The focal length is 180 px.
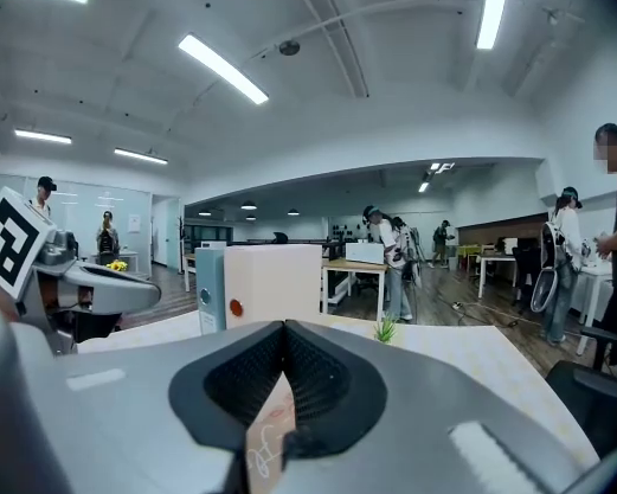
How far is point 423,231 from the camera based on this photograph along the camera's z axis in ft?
17.612

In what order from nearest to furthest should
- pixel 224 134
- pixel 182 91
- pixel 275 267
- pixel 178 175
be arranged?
pixel 275 267
pixel 182 91
pixel 224 134
pixel 178 175

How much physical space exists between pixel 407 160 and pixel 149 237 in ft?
19.593

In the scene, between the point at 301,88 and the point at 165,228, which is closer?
the point at 301,88

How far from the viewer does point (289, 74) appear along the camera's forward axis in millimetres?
2036

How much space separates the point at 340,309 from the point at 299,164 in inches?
98.13

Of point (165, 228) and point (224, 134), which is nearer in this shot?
point (224, 134)

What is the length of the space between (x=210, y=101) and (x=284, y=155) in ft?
5.986

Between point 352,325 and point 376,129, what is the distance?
9.129 ft

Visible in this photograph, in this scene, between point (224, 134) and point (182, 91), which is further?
point (224, 134)

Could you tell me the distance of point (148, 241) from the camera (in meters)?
3.728

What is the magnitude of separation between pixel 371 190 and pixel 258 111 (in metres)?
4.339

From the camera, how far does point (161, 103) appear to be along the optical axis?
6.967 feet

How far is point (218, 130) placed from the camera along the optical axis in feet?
10.963

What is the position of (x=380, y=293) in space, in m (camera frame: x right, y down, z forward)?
(0.825, 0.528, 1.986)

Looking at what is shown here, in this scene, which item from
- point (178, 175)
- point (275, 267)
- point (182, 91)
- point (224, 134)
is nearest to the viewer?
point (275, 267)

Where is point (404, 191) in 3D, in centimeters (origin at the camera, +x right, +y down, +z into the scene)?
(317.8, -176.5, 544.2)

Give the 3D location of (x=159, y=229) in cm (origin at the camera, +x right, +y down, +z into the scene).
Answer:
(-486.3, -51.7, 466.5)

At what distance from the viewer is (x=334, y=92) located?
8.099 feet

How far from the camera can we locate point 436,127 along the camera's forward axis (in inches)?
77.38

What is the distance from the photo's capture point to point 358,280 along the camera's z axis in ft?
13.065

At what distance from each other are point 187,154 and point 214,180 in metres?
1.458

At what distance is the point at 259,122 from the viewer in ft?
10.407
